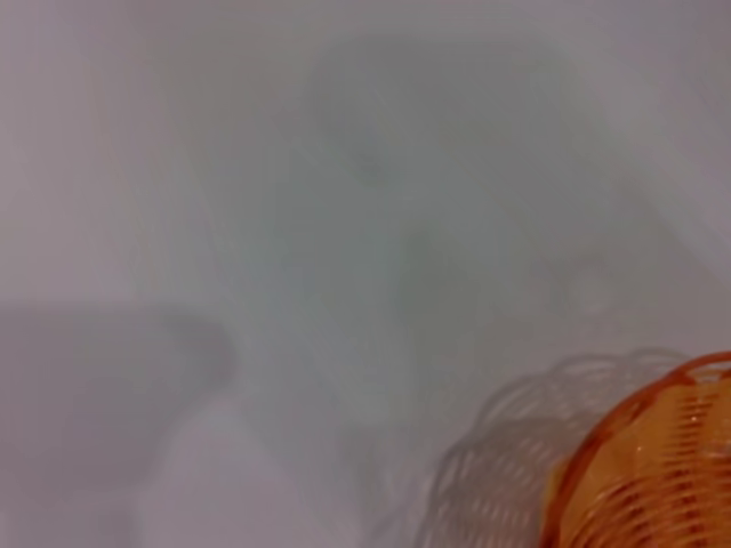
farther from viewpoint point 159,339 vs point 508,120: point 508,120
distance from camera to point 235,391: 8.3 inches
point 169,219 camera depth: 8.7 inches
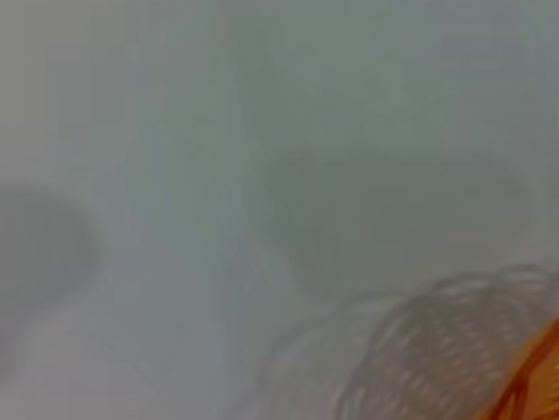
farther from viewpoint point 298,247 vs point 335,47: point 335,47
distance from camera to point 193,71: 9.2 inches
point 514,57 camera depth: 12.3 inches
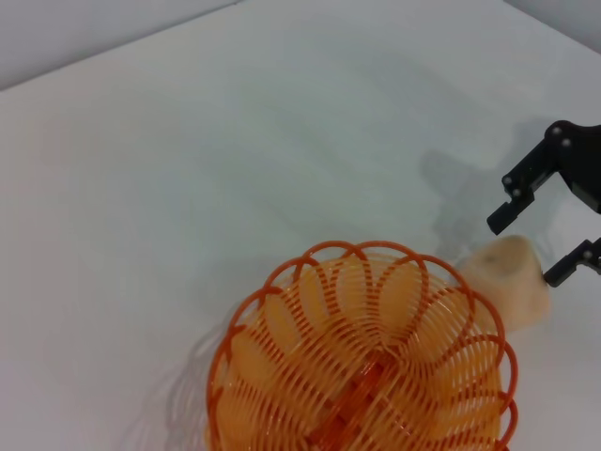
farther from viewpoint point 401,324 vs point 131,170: point 131,170
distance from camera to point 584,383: 14.4 inches
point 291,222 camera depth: 15.2 inches
